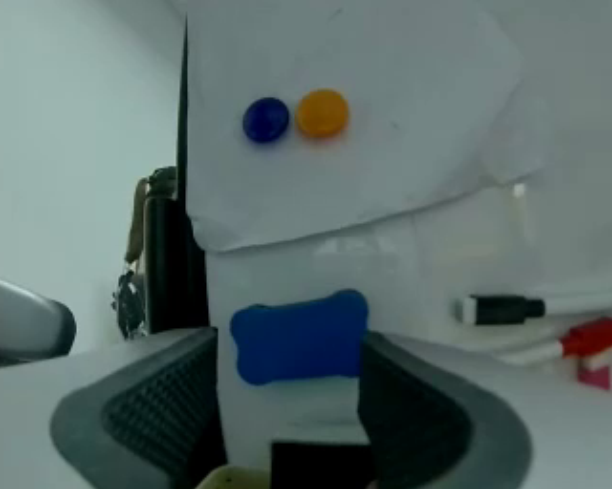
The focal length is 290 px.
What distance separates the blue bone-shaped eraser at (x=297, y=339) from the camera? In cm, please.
14.2 cm.
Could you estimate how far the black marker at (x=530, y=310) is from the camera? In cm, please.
12.1 cm.
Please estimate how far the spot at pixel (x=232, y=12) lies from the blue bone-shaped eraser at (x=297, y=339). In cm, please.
23.4 cm.
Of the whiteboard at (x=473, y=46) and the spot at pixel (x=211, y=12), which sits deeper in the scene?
The spot at pixel (x=211, y=12).
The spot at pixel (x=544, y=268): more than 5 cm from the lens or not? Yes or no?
Yes.
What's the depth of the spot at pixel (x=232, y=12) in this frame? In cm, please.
17.5 cm.
